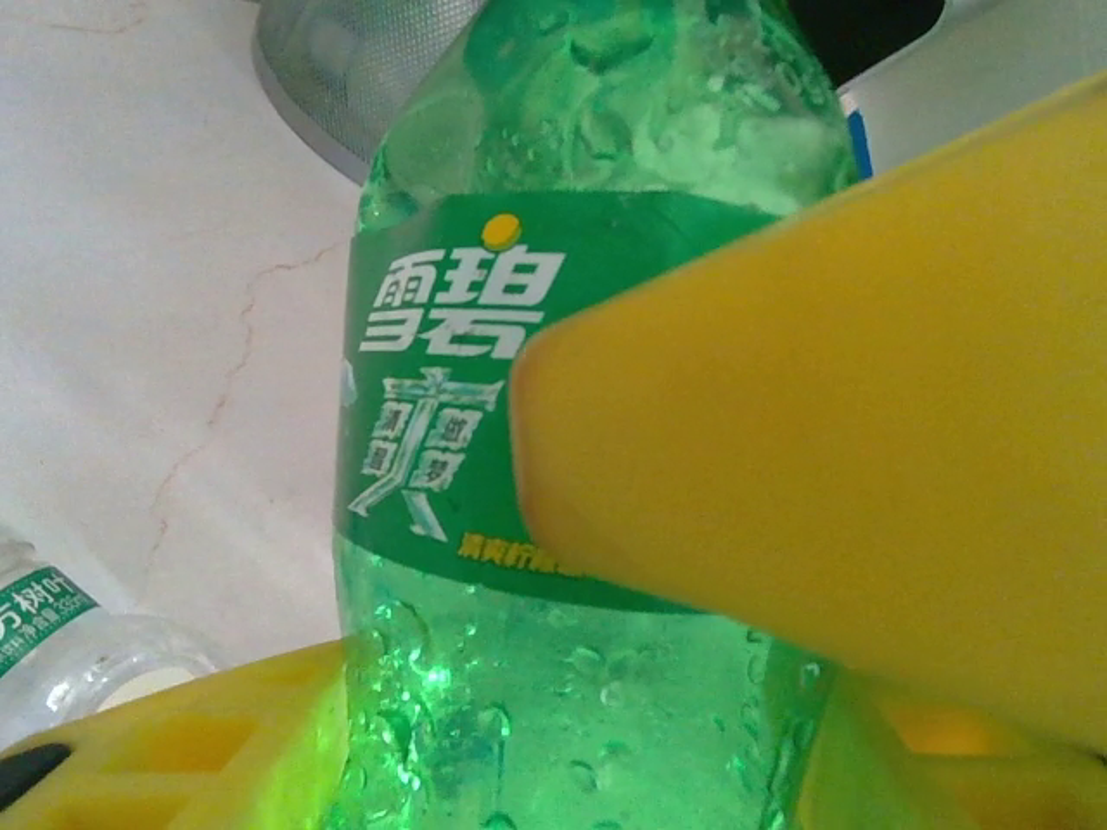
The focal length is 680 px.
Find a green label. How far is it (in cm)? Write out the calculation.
Pixel: (40, 600)
Edges: (9, 586), (47, 637)
Span in pixels = sqrt((47 - 9)^2 + (637 - 586)^2) = 64 px
True span ≈ 1.8 cm
Depth = focal length * true span / span in pixels = 680 * 1.8 / 64 = 19.1 cm
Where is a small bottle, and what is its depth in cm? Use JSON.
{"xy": [75, 661], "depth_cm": 18.4}
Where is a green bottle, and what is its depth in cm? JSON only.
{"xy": [635, 94], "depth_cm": 6.4}
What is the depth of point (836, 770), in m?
0.06
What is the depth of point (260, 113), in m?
0.42
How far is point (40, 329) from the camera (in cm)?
27.3
